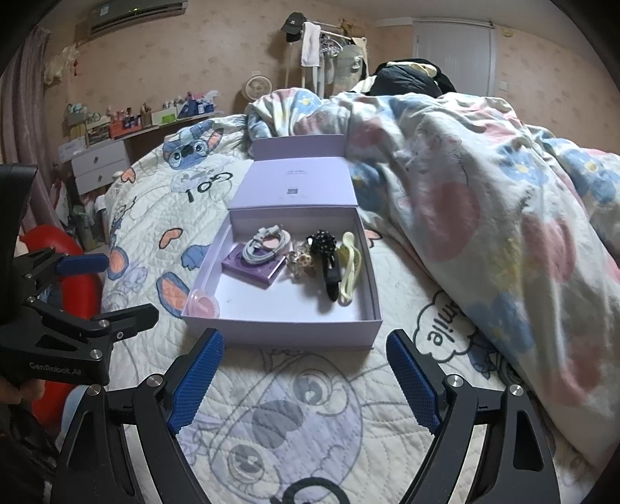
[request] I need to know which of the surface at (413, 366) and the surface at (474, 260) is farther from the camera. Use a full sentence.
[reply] Looking at the surface at (413, 366) and the surface at (474, 260), the one further back is the surface at (474, 260).
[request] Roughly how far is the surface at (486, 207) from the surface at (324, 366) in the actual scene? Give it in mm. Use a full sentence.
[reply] The surface at (324, 366) lies at a distance from the surface at (486, 207) of about 287 millimetres.
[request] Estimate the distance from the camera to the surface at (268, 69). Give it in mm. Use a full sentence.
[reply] Relative to the camera, the surface at (268, 69) sits at a depth of 1534 millimetres.
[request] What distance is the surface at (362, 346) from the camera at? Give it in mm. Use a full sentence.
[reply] The distance from the camera to the surface at (362, 346) is 265 millimetres.
